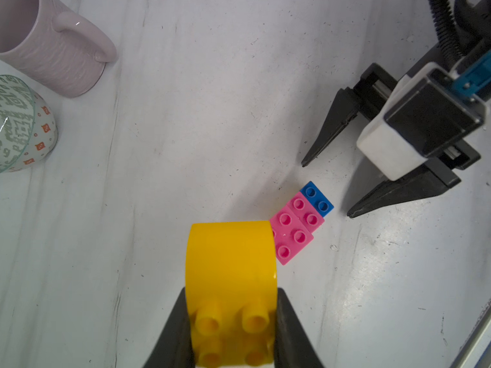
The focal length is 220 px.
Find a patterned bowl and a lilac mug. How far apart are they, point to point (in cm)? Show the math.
Patterned bowl: pixel (6, 129), depth ≈ 28.9 cm
Lilac mug: pixel (32, 32), depth ≈ 22.4 cm
Offset in the image plane ≈ 12.5 cm
Depth offset = 28.9 - 22.4 = 6.5 cm
Distance = √(offset in the image plane² + depth offset²) = √(12.5² + 6.5²) = 14.1 cm
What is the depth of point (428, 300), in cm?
20.9
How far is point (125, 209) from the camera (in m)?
0.27
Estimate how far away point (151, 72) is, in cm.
28.6
